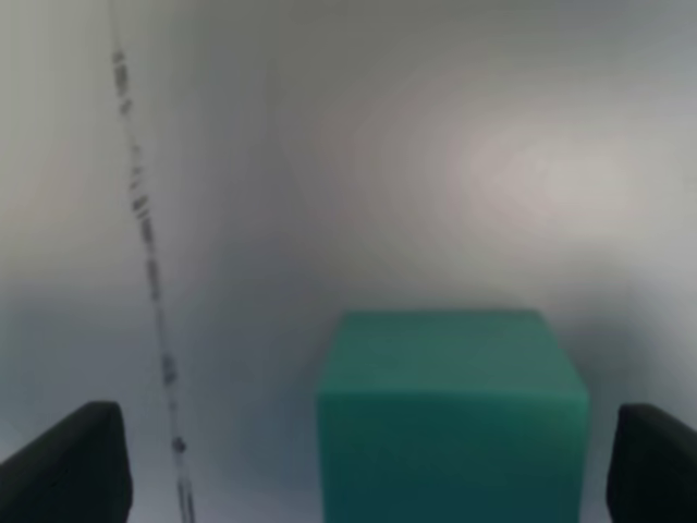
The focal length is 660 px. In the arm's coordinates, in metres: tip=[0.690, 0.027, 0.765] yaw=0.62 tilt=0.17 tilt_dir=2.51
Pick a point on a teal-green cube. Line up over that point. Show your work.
Teal-green cube: pixel (453, 413)
Spot straight below the gripper: (372, 426)
Gap right in the image ≈ 0.012 m
Gap up in the image ≈ 0.013 m
Image right, in the arm's axes = (cos(yaw), sin(yaw)) = (cos(0.62), sin(0.62)) = (0.814, 0.581)
Image up, in the arm's axes = (-sin(yaw), cos(yaw)) = (-0.581, 0.814)
Move = gap right * image right + gap up * image up = 0.012 * (0.814, 0.581) + 0.013 * (-0.581, 0.814) = (0.002, 0.018) m
Target = tip + move = (0.690, 0.027) + (0.002, 0.018) = (0.692, 0.045) m
Length of the move = sqrt(0.002^2 + 0.018^2) = 0.018 m
Lined up before the move (within 0.02 m)? 0.018 < 0.02, so yes
